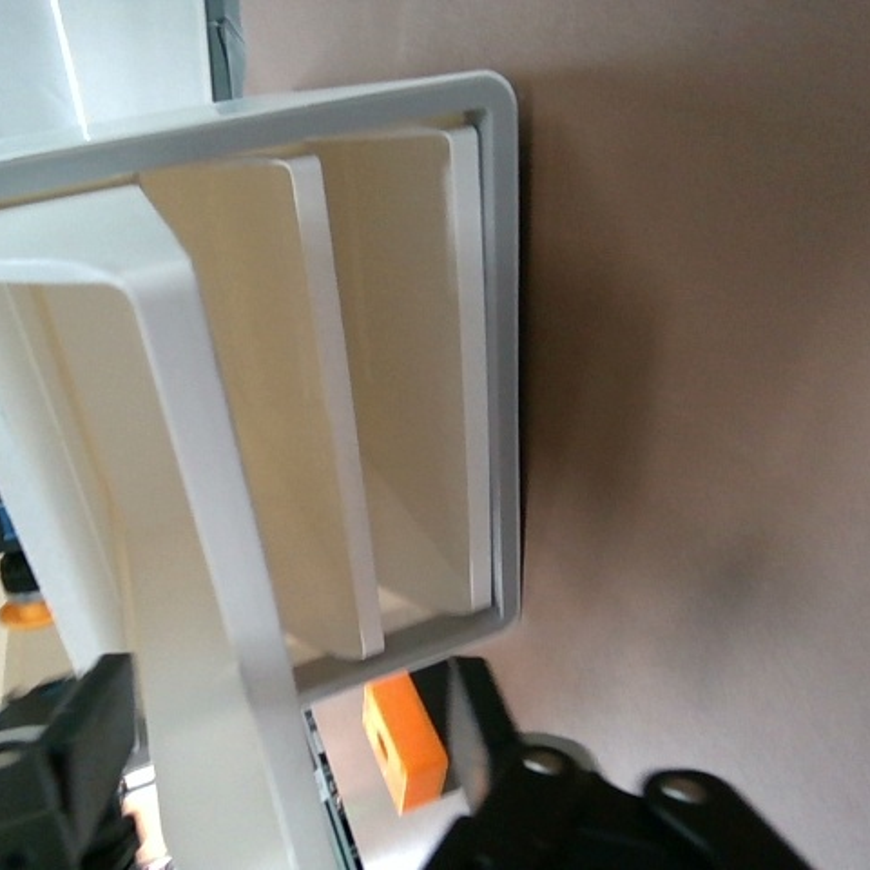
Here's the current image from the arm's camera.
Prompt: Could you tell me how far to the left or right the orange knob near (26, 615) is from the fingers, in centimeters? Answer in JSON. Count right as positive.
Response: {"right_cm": -13.4}

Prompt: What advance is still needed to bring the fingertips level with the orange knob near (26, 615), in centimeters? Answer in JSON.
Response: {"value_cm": 15.8}

